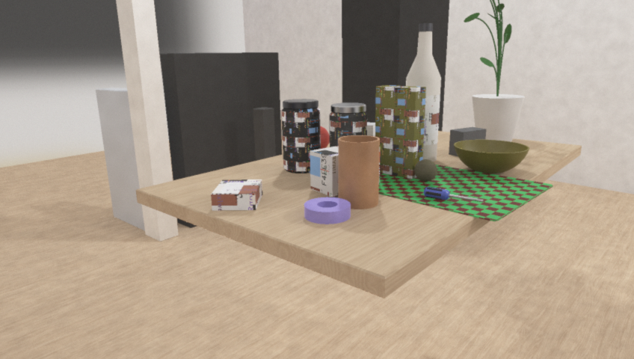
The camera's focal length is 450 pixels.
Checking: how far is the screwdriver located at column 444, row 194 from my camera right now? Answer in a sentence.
It's about 74.9 cm away.
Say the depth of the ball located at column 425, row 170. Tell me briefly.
Roughly 84.7 cm.
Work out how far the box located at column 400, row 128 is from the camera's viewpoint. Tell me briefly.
Depth: 88.4 cm.
